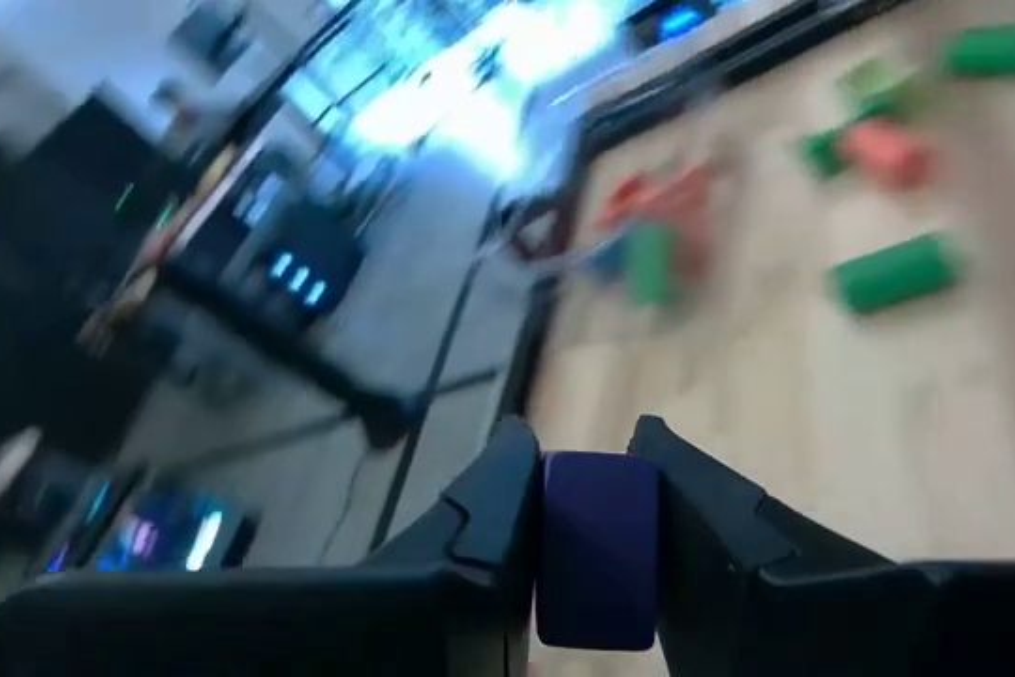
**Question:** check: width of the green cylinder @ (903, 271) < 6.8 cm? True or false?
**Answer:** True

